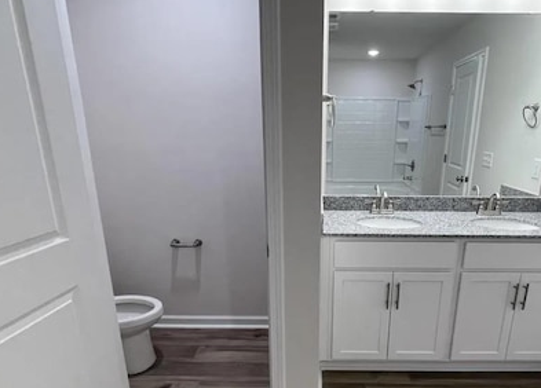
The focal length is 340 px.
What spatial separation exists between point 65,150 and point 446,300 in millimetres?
1816

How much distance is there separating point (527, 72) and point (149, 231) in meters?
2.56

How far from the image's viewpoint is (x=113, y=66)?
7.21 ft

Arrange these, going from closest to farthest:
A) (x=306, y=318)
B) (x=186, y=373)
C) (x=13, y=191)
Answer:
(x=13, y=191) → (x=306, y=318) → (x=186, y=373)

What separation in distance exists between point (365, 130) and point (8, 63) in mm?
1670

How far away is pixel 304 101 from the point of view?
1.15m

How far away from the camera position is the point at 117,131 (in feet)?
7.44

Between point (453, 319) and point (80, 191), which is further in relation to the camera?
point (453, 319)

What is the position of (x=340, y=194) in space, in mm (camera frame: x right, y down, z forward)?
(468, 14, 2143)

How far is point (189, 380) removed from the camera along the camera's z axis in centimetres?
192

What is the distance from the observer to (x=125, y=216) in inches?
93.2

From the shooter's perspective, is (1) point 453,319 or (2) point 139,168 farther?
(2) point 139,168

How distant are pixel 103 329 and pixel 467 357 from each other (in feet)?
6.00

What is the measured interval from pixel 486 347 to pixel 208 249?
1.80 metres

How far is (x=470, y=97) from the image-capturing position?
2.01m

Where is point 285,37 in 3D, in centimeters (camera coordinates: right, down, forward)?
(6, -49, 113)

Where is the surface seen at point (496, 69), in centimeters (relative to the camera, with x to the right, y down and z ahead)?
(136, -74, 194)

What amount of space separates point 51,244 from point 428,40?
2110 millimetres

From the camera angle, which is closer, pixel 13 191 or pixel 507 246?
pixel 13 191

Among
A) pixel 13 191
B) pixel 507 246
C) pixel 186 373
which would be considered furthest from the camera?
pixel 186 373

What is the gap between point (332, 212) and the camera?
6.93 feet

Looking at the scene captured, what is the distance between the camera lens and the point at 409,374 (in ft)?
5.92

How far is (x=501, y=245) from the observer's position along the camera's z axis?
158 cm
